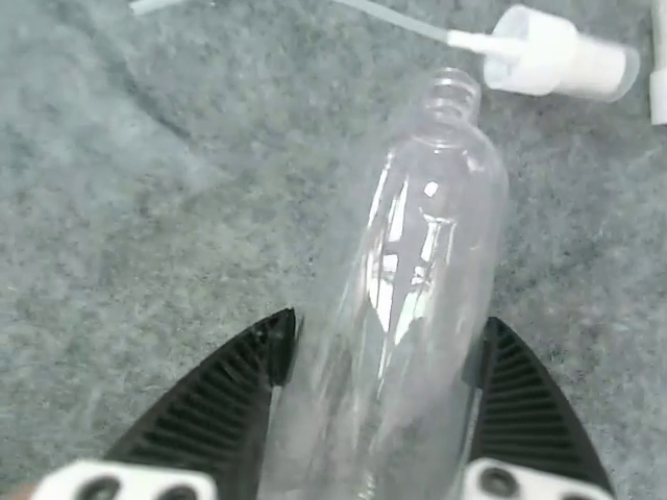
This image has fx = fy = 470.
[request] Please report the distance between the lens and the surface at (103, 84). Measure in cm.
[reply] 14.6cm
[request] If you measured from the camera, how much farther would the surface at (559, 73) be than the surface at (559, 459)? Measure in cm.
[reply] 6.8cm
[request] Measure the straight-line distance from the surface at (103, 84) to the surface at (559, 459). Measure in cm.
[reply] 15.6cm
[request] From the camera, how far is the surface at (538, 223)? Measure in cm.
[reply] 17.5cm
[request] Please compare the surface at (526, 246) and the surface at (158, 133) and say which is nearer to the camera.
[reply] the surface at (158, 133)
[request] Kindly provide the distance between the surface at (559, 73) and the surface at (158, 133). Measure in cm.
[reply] 12.8cm
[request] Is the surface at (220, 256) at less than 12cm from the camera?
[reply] no
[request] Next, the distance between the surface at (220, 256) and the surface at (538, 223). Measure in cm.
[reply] 11.5cm
